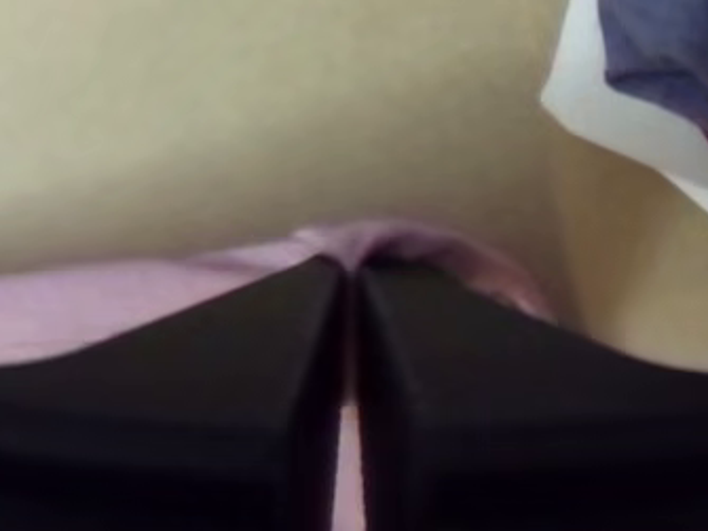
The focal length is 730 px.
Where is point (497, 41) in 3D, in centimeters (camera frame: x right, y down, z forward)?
(3.5, -5.3, 16.6)

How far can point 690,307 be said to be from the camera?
6.16 inches

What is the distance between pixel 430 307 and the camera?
76mm

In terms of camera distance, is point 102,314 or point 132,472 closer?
point 132,472

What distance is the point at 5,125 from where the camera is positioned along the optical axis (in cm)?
21.4

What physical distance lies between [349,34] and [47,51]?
0.332ft

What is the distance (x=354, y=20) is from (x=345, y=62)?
1.1cm

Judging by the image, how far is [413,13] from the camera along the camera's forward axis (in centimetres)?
17.2

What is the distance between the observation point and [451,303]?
0.077 meters

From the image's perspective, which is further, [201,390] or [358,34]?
[358,34]

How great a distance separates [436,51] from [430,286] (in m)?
0.103

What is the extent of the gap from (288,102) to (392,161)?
0.032 metres

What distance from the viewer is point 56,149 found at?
0.680ft

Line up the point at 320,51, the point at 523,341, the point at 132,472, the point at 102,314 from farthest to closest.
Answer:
1. the point at 102,314
2. the point at 320,51
3. the point at 523,341
4. the point at 132,472

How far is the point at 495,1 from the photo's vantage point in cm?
16.5

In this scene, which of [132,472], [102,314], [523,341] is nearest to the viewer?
[132,472]

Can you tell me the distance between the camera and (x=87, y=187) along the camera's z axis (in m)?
0.204

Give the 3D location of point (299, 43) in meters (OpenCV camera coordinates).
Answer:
(-0.014, -0.057, 0.181)

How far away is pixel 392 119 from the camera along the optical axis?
0.175 metres

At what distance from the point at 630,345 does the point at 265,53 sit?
118mm

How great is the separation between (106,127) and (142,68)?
0.068 feet

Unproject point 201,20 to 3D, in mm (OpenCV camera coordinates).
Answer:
(-43, -67, 190)

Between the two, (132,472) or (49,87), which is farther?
(49,87)
